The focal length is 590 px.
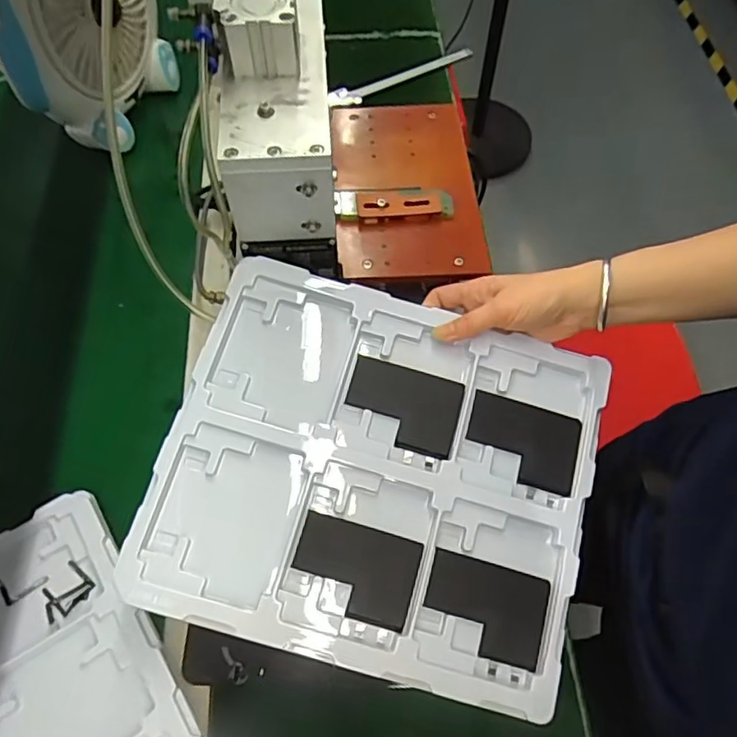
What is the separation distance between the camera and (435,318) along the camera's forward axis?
48.9 centimetres

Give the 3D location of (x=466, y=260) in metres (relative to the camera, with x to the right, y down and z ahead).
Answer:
(0.090, -0.099, 0.546)

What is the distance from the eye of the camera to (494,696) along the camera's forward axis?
0.398 m

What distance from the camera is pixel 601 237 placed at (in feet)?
7.071

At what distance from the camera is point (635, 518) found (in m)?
0.449

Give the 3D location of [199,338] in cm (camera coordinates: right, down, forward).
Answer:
(-17.5, -3.0, 61.4)

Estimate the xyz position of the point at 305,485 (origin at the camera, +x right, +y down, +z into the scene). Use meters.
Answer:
(-0.047, 0.087, 0.436)

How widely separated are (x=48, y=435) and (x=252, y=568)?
0.345 m

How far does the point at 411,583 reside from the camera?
423 millimetres

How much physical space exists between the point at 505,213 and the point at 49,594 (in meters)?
1.860

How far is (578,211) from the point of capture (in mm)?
2068

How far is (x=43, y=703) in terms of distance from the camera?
0.413m

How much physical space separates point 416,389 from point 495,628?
18.7 centimetres

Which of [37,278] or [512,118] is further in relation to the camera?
[512,118]

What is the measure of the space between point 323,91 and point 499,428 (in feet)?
0.973

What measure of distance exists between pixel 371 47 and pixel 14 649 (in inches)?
34.53

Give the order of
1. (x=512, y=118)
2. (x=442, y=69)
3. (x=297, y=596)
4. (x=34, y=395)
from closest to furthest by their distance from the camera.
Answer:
1. (x=297, y=596)
2. (x=34, y=395)
3. (x=442, y=69)
4. (x=512, y=118)

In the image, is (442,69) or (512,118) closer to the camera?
(442,69)

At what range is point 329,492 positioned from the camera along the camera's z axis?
17.20 inches

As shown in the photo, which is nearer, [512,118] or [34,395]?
[34,395]

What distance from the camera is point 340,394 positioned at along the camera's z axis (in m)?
0.463

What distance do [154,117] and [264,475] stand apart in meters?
0.593

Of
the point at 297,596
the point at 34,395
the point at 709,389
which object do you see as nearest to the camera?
the point at 297,596
